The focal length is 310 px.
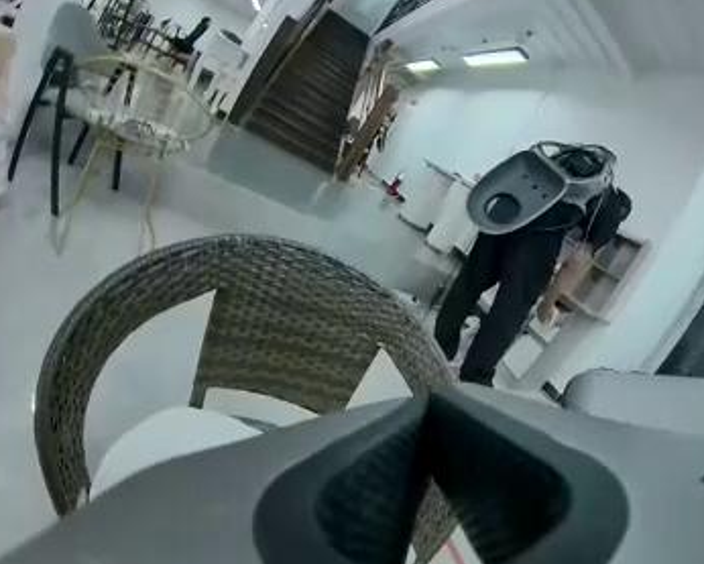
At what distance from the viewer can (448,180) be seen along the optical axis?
280.7cm

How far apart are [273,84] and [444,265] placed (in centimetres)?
290.8

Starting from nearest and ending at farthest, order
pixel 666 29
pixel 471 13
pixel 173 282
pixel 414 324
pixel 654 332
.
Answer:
pixel 173 282 → pixel 414 324 → pixel 666 29 → pixel 654 332 → pixel 471 13

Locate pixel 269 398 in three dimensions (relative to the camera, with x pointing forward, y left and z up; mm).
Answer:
(488, 132, -181)

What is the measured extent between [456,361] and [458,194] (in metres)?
1.668

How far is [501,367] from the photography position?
5.787 feet

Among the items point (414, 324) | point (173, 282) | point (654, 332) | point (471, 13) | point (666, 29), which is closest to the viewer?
point (173, 282)

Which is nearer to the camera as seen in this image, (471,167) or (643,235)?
(643,235)

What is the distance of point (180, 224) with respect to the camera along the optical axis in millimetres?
1473

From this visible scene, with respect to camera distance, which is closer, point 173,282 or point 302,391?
point 173,282

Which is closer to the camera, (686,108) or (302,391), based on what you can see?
(302,391)

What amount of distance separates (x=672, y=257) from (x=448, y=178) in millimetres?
2067

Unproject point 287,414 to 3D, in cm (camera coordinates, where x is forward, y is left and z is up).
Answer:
(50.5, 10.8, -21.5)

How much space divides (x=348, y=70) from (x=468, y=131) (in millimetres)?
2191

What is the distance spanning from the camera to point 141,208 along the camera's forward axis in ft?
4.510

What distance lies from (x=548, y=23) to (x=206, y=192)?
2981 millimetres

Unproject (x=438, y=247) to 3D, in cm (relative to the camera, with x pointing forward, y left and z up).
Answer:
(270.1, -77.6, 30.7)

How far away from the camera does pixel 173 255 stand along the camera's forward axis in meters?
0.350

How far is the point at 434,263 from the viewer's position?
86.99 inches

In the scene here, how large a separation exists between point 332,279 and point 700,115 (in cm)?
250.6

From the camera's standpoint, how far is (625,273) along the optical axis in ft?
4.513

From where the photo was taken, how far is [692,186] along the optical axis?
106.5 centimetres

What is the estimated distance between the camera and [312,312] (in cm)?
46.0
